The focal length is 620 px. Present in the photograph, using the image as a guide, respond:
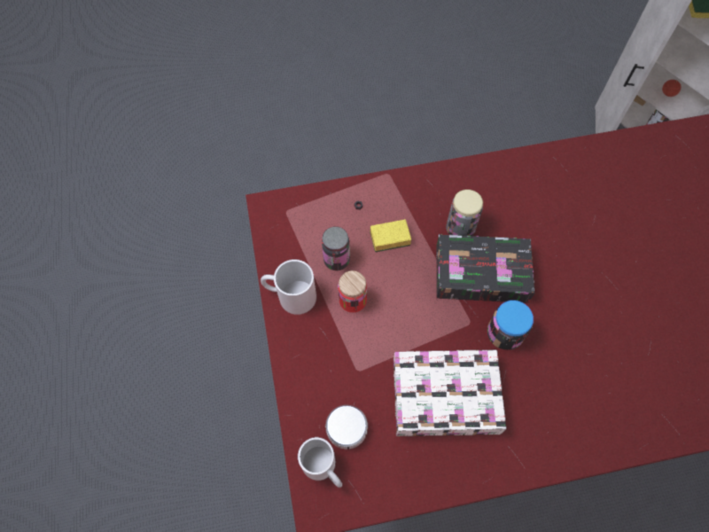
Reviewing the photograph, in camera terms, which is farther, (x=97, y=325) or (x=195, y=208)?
(x=195, y=208)

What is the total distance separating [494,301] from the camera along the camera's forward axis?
4.684 ft

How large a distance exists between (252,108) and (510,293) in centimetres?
174.4

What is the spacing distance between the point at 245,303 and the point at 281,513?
29.63 inches

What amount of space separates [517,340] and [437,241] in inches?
11.93

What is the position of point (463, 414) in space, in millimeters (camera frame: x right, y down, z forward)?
(221, 300, 1260)

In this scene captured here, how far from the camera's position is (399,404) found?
1270mm

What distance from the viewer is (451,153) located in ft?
8.63

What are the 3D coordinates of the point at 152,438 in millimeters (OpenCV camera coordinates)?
(-685, 586, 2123)

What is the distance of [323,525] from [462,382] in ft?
1.29

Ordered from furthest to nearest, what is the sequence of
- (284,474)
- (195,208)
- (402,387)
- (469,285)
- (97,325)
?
(195,208) → (97,325) → (284,474) → (469,285) → (402,387)

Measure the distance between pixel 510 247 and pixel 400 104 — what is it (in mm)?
1493

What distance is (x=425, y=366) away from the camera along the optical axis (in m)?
1.30

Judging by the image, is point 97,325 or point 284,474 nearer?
point 284,474

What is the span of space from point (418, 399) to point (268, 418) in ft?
3.30

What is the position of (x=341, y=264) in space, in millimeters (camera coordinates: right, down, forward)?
(-30, -3, 1438)

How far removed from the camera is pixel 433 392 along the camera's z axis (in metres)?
1.28

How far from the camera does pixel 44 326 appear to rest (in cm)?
230.3

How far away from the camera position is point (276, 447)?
2.11 meters

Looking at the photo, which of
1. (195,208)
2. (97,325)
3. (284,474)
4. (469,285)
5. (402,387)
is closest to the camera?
(402,387)

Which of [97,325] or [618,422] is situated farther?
[97,325]

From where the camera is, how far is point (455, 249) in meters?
1.43

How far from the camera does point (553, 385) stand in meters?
1.34
